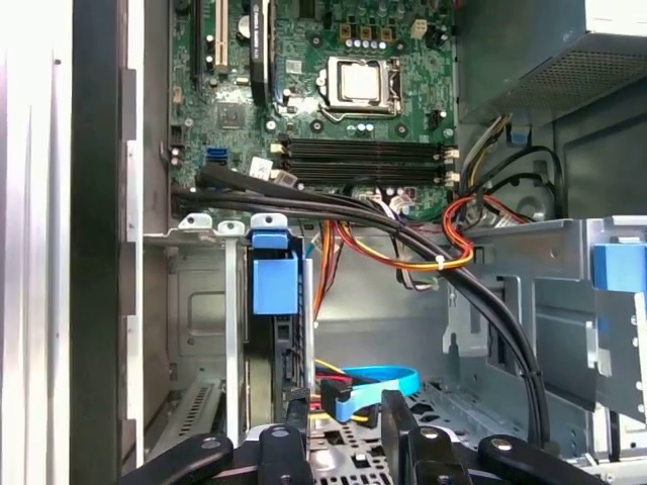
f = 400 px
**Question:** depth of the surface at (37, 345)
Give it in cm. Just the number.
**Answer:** 31.5

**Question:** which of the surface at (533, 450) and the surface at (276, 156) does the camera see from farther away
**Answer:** surface at (276, 156)

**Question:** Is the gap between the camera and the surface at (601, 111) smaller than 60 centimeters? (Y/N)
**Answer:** Y

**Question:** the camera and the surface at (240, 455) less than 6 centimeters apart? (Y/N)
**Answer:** N

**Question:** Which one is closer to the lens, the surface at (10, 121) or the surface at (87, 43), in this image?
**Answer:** surface at (87, 43)

